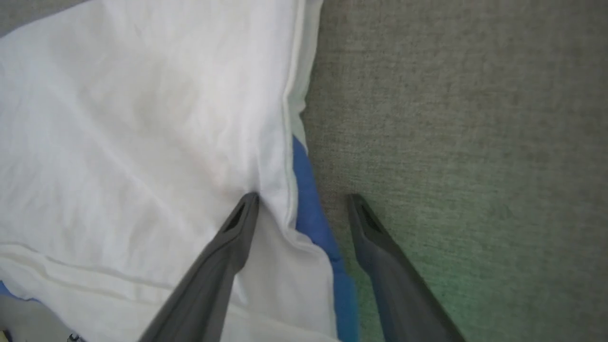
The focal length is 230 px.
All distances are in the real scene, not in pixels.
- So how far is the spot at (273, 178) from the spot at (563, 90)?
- ~10.2 centimetres
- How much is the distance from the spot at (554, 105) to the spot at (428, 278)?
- I'd say 7.3 centimetres.
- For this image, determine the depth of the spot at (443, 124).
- The depth is 8.1 centimetres.
